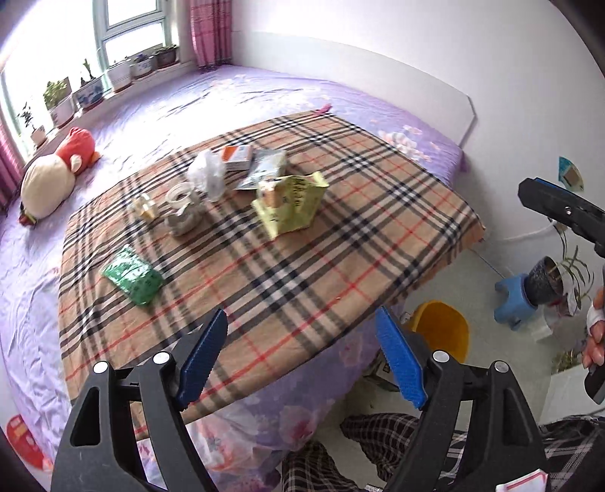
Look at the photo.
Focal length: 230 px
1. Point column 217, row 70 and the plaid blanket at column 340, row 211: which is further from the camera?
point column 217, row 70
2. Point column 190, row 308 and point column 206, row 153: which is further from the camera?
point column 206, row 153
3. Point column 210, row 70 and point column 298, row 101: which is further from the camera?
point column 210, row 70
